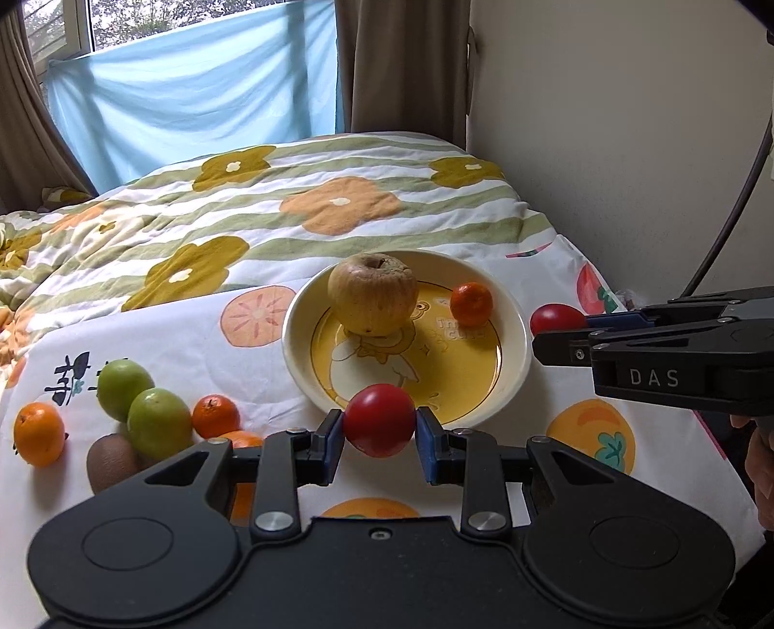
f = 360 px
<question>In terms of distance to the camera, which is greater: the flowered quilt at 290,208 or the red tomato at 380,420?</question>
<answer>the flowered quilt</answer>
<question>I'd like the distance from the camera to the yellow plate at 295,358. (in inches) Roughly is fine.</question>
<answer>10 inches</answer>
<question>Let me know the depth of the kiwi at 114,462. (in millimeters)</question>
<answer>197 millimeters</answer>
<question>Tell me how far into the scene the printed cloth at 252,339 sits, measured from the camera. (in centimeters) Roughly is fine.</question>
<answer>32 centimeters</answer>
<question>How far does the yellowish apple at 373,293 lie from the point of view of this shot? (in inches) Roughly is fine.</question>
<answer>10 inches</answer>
